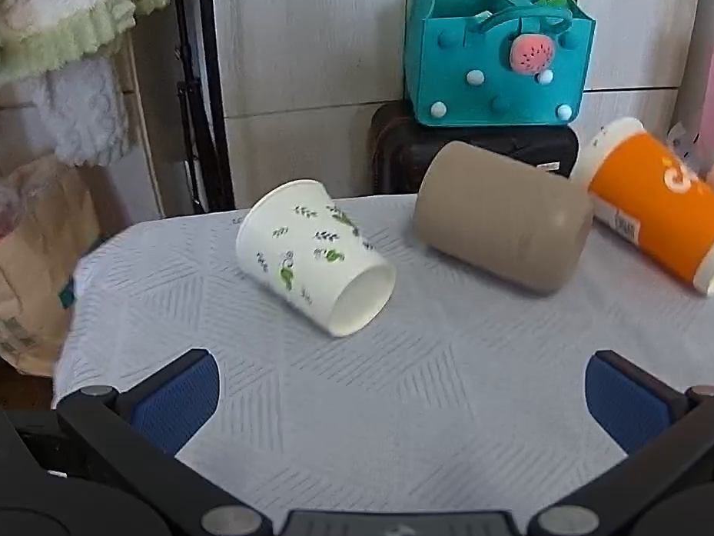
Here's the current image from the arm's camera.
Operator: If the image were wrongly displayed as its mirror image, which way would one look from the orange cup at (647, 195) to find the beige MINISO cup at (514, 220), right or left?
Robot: Right.
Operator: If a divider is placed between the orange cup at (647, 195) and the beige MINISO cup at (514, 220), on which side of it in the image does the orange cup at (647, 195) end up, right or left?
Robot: Right.
